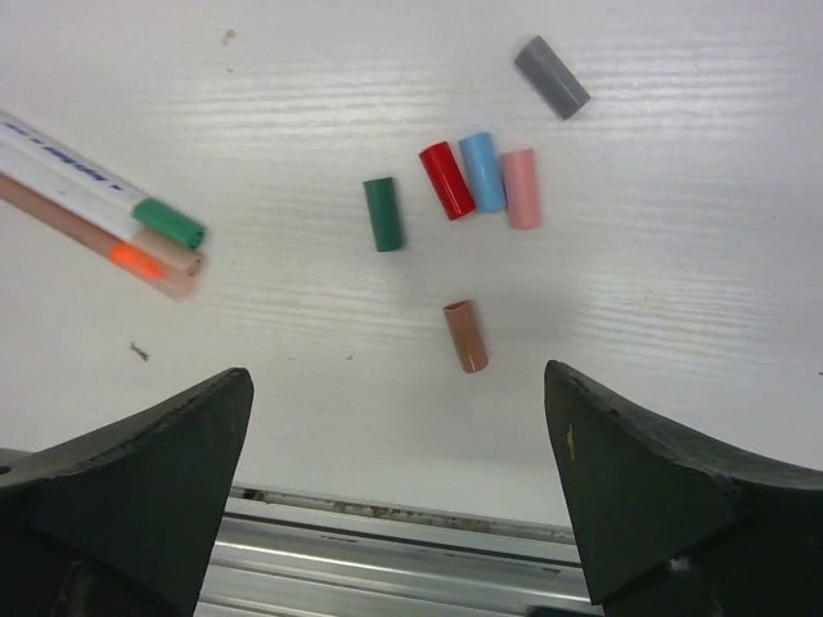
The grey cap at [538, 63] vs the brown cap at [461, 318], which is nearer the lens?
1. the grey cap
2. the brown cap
1
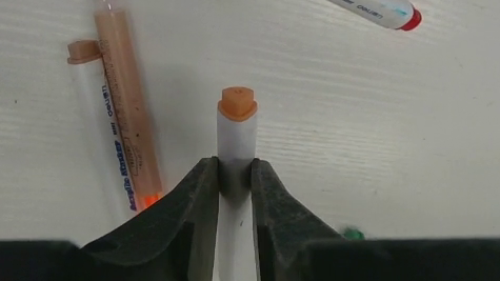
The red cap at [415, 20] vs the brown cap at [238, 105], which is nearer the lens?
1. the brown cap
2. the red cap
1
